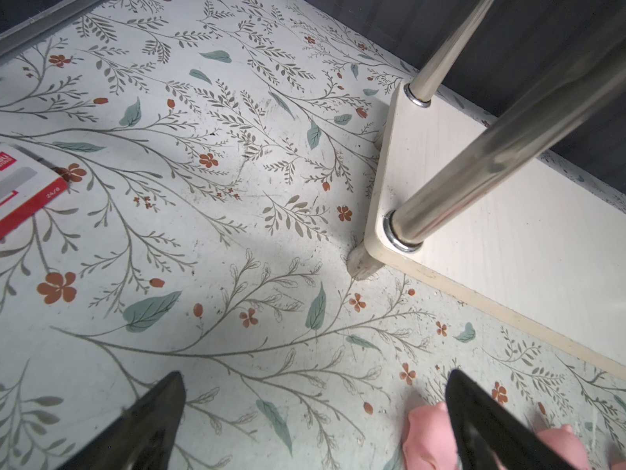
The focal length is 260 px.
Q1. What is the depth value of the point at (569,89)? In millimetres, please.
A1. About 89 mm

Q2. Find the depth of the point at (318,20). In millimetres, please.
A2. About 393 mm

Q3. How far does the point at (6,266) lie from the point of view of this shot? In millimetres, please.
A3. About 150 mm

